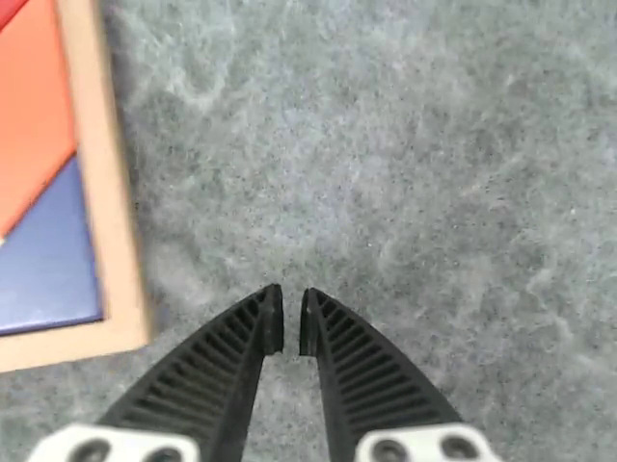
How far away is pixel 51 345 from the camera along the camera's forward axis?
0.13 metres

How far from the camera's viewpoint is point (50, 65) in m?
0.12

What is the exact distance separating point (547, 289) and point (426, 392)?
9.0 centimetres

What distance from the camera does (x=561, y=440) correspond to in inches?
6.18

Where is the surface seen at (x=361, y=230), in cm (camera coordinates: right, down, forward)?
(1.5, 0.0, 14.7)

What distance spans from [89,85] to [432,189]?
11.1 centimetres

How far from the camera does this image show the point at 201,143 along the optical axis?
139 mm

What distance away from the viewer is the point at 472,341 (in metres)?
0.15

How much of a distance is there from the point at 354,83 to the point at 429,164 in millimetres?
37

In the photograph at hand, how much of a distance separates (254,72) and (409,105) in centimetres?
5.3

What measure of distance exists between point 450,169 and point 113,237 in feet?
0.36

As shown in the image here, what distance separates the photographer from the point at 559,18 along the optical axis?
0.516 ft

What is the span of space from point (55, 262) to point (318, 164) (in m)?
0.09

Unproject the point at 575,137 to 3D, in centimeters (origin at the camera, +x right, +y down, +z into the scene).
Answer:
(9.3, -3.4, 15.7)

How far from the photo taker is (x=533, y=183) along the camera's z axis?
0.15 m

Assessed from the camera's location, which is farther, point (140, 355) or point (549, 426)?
point (549, 426)

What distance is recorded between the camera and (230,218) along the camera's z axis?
0.14m

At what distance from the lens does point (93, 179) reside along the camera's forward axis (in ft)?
0.42

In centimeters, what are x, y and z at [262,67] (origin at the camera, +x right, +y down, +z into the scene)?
(-1.8, -5.3, 14.1)
